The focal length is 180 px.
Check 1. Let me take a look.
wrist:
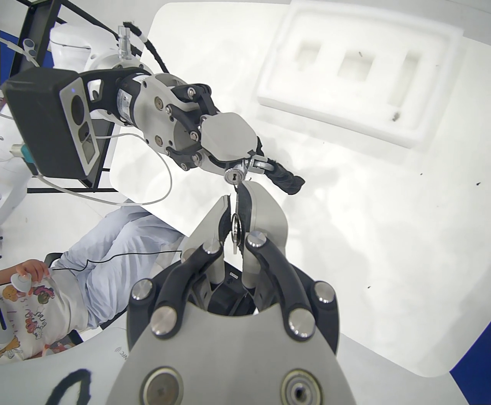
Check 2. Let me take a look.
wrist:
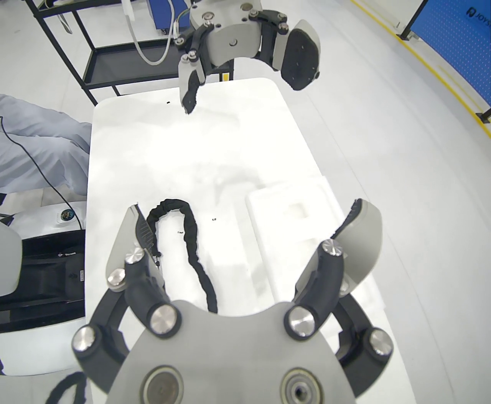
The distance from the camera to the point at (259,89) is 59 centimetres.
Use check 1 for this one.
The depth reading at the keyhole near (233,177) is 16 centimetres.
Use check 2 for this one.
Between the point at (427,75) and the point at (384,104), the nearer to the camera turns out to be the point at (384,104).
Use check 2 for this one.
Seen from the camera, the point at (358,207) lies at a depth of 9 centimetres.
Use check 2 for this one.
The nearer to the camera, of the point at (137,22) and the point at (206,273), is the point at (206,273).
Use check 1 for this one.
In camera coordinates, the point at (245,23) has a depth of 41 centimetres.
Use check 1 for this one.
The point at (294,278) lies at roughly 7 centimetres from the camera.
